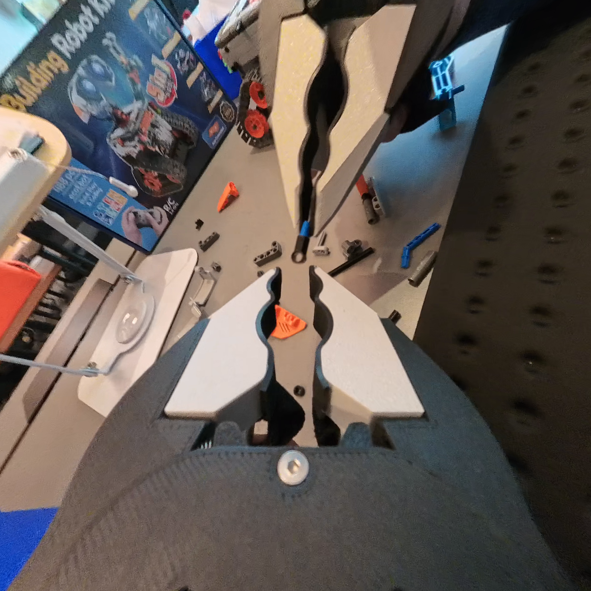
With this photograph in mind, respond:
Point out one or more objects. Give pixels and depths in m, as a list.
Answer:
- black perforated board [527,287]: 0.117 m
- tabletop [249,198]: 0.329 m

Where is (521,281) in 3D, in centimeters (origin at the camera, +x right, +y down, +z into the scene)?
(10.9, -0.7, 12.0)

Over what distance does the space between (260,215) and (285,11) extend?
18.6 cm

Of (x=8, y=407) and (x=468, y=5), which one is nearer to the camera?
(x=468, y=5)

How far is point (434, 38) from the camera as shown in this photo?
10.2 centimetres

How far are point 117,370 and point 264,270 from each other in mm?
240

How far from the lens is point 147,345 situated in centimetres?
30.4

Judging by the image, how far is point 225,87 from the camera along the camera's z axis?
504 millimetres

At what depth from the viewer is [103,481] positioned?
51 mm

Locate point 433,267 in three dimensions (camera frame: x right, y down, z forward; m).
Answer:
(0.083, -0.017, 0.149)

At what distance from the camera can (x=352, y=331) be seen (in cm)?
8.8

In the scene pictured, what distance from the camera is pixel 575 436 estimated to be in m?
0.091

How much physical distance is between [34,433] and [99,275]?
0.951 feet

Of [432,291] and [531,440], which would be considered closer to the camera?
[531,440]

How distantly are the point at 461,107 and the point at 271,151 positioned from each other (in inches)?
9.06

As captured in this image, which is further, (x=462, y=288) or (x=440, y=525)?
(x=462, y=288)

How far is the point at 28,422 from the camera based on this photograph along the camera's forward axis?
40.2 centimetres

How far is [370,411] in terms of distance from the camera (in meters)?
0.063
